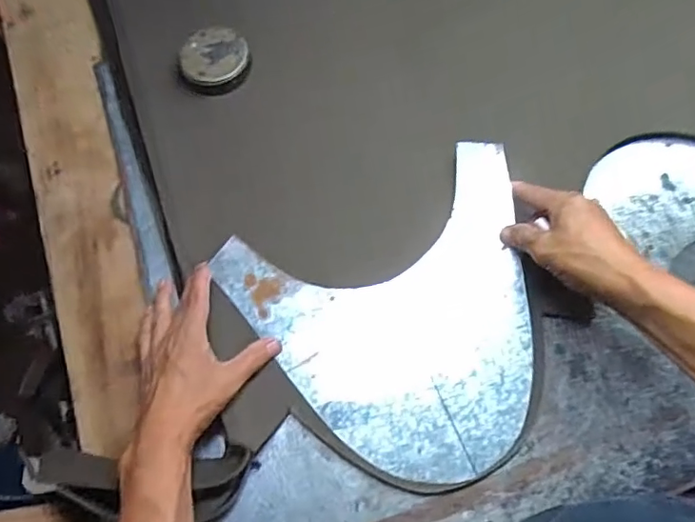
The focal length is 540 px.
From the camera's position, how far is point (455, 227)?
520 millimetres

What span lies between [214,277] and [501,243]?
27.5 centimetres

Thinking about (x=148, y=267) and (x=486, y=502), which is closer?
(x=486, y=502)

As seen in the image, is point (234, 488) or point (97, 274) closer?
point (234, 488)

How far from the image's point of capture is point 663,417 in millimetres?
447

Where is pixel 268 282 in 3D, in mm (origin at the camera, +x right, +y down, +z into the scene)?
(-75, 20, 509)

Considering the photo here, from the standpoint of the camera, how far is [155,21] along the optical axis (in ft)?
1.98

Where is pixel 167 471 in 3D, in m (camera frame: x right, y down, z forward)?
(-0.127, 0.149, 0.378)

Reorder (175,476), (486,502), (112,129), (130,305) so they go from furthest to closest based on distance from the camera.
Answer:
(112,129)
(130,305)
(486,502)
(175,476)

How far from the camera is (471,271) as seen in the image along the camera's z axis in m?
0.51

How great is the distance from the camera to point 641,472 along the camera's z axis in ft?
1.42

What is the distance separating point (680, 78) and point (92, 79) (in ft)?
2.60

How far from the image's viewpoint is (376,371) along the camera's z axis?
1.565 ft

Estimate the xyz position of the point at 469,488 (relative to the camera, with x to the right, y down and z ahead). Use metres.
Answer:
(0.100, 0.185, 0.439)

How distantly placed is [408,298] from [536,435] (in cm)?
15.9

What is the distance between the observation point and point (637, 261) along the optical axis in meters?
0.40

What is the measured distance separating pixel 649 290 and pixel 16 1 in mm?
769

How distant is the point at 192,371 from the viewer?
1.413 ft

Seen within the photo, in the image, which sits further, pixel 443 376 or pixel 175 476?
pixel 443 376

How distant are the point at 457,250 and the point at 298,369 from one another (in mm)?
187

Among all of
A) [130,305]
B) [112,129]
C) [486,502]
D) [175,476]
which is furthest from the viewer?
[112,129]

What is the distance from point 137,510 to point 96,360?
0.589 ft

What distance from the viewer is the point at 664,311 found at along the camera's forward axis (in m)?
0.37
